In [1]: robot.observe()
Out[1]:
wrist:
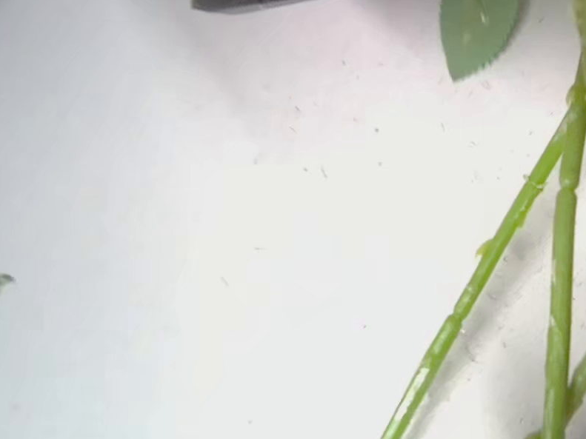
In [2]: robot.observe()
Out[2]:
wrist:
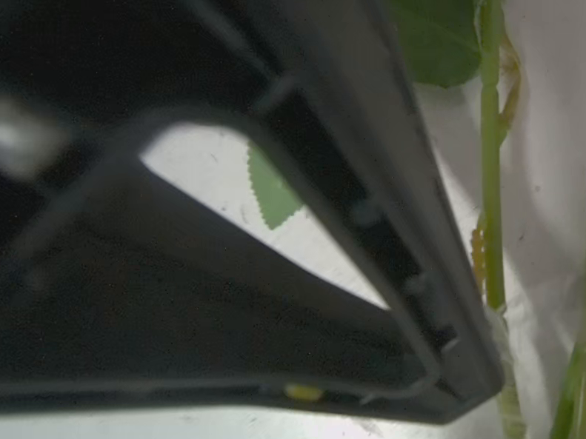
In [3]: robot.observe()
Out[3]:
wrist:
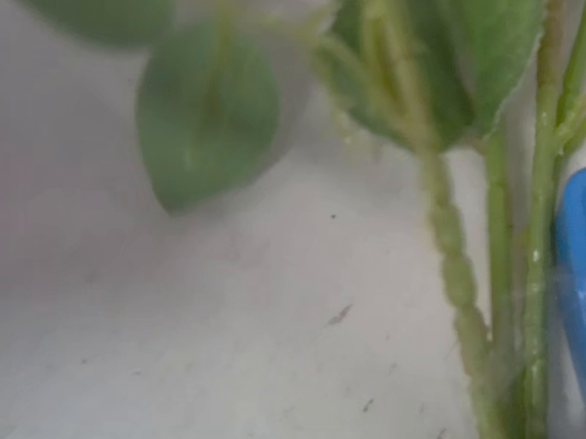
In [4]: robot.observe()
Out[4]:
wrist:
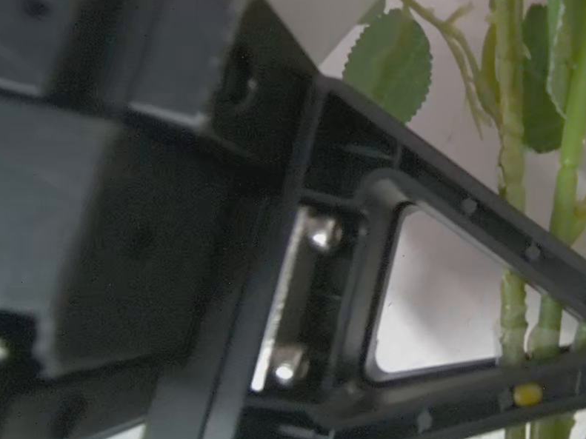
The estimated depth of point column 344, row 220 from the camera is 100 millimetres.
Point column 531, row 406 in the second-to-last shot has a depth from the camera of 85 millimetres.
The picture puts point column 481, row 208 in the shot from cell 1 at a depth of 142 millimetres.
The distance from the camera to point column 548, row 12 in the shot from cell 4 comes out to 106 millimetres.
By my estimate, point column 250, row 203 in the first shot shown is 190 millimetres from the camera.
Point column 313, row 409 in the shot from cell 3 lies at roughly 110 millimetres from the camera.
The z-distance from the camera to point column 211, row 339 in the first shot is 186 millimetres.
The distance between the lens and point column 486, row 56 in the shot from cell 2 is 131 millimetres.
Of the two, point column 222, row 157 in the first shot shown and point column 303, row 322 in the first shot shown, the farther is point column 222, row 157 in the first shot shown.
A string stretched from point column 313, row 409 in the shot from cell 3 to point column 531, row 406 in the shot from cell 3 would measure 46 millimetres.
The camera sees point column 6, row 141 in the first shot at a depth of 268 millimetres.
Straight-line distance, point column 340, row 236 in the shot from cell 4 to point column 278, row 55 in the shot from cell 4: 34 millimetres.
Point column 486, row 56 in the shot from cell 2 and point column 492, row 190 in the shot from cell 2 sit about 36 millimetres from each other.
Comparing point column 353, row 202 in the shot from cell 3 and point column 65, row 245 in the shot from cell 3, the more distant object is point column 65, row 245 in the shot from cell 3.
